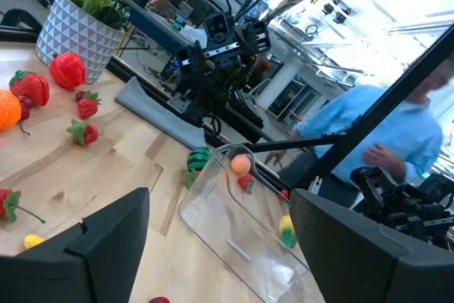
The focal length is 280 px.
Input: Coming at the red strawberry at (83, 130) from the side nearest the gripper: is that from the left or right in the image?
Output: Right.
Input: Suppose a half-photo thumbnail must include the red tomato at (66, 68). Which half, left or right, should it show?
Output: Left.
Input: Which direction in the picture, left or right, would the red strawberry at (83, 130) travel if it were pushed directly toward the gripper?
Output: Right.
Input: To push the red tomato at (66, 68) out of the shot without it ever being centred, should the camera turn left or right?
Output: Right.
